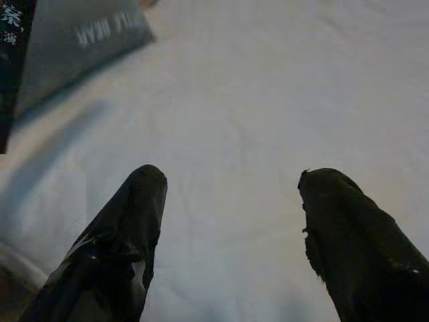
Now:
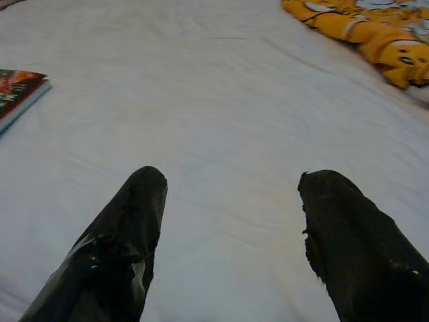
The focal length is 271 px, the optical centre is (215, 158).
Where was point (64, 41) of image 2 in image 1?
[229, 36]
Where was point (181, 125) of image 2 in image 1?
[426, 161]
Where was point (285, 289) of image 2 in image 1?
out of view
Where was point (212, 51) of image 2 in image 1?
[415, 47]
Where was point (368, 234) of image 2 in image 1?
on the gripper
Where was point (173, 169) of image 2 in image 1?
out of view
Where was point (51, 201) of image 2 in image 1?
[298, 261]
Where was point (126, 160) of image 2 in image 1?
hidden
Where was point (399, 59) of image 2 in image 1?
out of view
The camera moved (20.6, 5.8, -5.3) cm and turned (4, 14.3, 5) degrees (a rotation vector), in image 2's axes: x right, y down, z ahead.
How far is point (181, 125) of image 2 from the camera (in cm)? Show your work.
Same point in image 1: (426, 161)
Lens distortion: small
Corrected for the turn = (426, 161) rotated by (-4, -14.3, -5) degrees = (334, 165)
Disparity in x = 334 - 181 = 153 px
Pixels from centre = 334 - 215 = 119 px
Depth = (focal length * move right - pixels from centre * move ahead) / disparity = (271 * 20.6 - 119 * (-5.3)) / 153 = (5582.6 - (-630.7)) / 153 = 6213.3 / 153 = 40.6 cm
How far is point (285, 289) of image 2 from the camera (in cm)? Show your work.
Same point in image 1: out of view, so can't triangulate
Depth ≈ 25.6 cm
